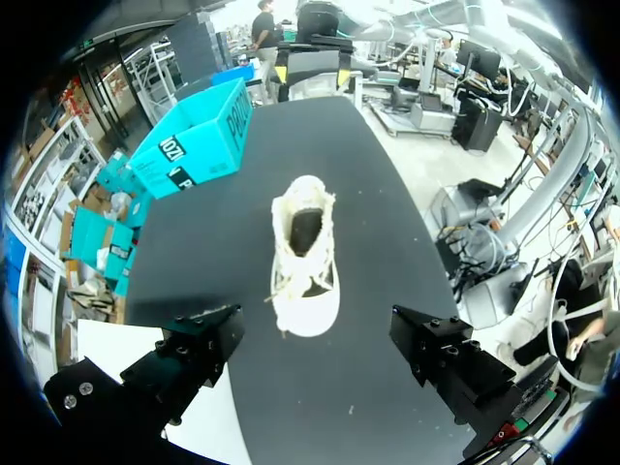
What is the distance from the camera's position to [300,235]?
0.890ft

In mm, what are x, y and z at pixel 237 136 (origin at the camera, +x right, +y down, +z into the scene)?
(-207, -271, 466)

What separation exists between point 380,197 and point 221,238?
324mm

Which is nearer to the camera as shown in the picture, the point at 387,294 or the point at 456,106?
the point at 387,294

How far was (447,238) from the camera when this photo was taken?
98.2 cm

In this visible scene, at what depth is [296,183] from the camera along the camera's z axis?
362 mm

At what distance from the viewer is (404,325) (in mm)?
84

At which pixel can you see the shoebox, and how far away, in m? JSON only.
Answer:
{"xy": [199, 140], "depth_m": 0.358}

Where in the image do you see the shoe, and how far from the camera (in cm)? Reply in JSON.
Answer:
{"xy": [305, 256], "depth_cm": 24.7}

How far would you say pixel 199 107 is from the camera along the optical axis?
581mm

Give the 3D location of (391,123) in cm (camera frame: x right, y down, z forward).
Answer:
(76.0, -115.2, 172.1)

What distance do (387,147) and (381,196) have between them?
4.885 ft

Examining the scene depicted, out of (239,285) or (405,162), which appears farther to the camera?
(405,162)

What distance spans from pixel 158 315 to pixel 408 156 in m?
1.870

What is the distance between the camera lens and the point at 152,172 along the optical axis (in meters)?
0.378

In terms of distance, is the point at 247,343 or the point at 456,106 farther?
the point at 456,106

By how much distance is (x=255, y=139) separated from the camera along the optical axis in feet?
1.755

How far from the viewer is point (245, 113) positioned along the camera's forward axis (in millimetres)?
560

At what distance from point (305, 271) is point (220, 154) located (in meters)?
0.351
